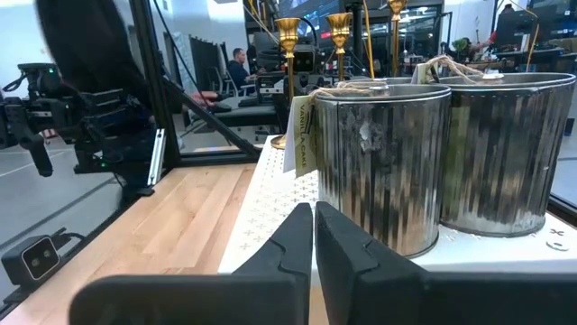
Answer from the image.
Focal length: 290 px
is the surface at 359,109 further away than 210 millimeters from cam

No.

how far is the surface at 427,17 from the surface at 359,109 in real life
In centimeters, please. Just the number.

550.8

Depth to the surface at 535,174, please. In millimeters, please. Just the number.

162

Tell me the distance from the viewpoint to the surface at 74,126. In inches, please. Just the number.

29.2

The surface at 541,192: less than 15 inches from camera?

Yes.

